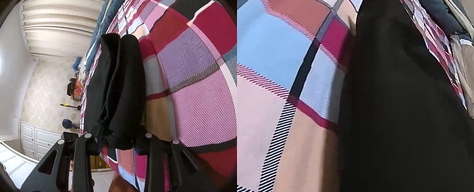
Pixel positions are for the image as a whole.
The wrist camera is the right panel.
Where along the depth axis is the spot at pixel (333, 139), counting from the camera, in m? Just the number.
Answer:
0.132
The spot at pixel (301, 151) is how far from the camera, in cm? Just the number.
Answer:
11.0
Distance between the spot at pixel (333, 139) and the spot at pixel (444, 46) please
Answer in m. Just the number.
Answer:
0.751
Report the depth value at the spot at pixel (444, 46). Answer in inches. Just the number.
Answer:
30.1
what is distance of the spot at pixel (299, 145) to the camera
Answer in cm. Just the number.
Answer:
11.1
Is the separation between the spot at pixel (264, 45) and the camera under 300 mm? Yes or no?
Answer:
yes
